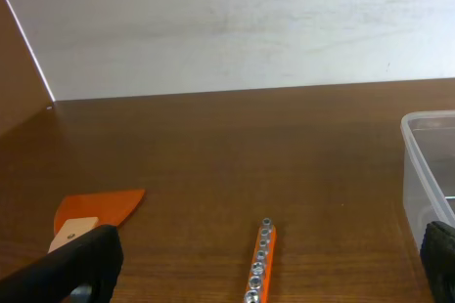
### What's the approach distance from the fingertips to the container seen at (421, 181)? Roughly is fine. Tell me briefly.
Close to 110 mm.

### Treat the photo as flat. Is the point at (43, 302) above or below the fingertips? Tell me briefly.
The point at (43, 302) appears below the fingertips in the photo.

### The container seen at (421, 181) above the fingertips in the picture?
Yes.

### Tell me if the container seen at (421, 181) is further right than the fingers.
Yes.

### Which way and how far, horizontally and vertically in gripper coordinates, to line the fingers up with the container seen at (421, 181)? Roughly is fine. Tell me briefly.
Shift 102 mm right and 57 mm down.

